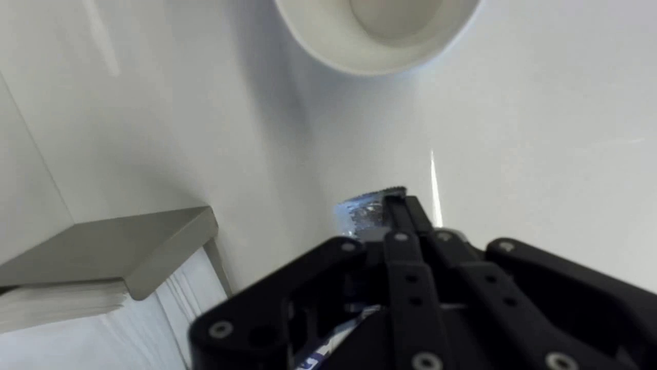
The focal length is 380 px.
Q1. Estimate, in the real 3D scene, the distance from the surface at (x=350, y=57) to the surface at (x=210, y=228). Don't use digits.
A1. Nine inches.

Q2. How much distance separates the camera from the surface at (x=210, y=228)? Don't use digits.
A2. Thirteen inches.

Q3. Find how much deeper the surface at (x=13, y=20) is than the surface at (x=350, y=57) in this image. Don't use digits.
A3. Six inches.

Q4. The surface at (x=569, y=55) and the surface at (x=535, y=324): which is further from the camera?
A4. The surface at (x=569, y=55).

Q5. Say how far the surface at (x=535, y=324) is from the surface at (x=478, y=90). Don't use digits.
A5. Eight inches.

